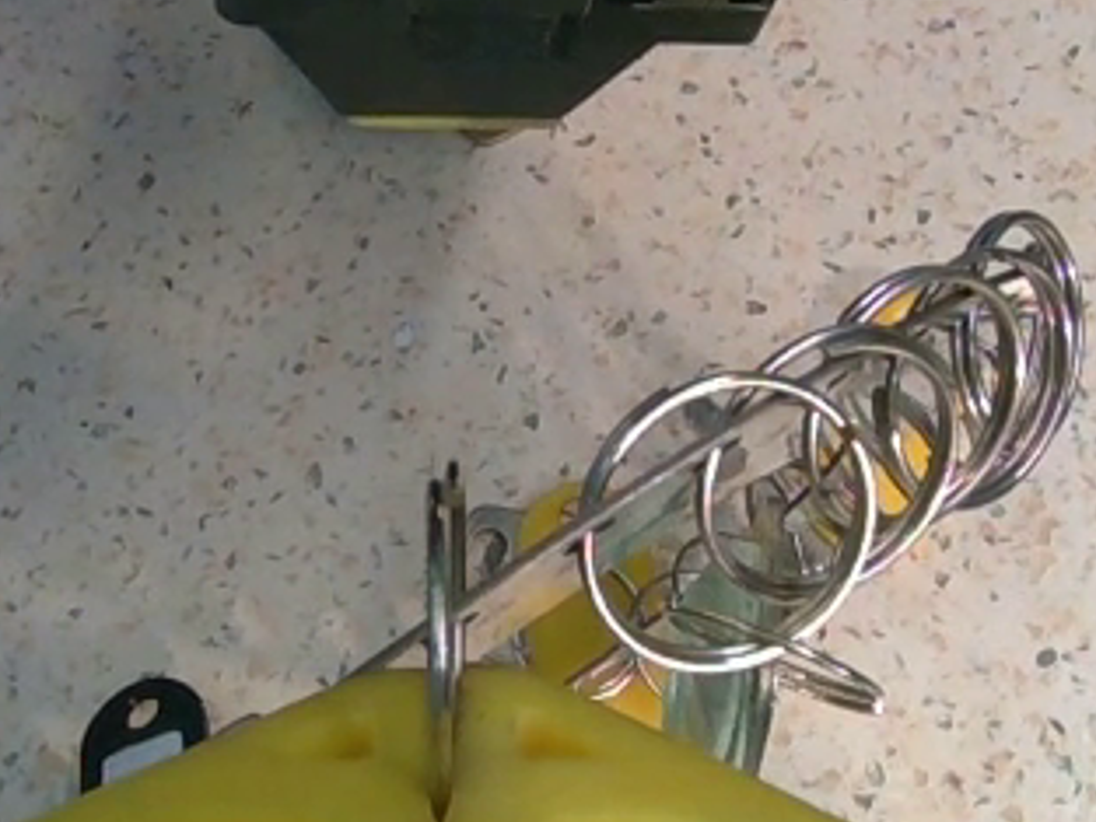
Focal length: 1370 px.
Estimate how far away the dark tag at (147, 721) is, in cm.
22.1
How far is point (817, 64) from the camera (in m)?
0.262
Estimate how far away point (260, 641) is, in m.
0.232
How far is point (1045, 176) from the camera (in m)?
0.247
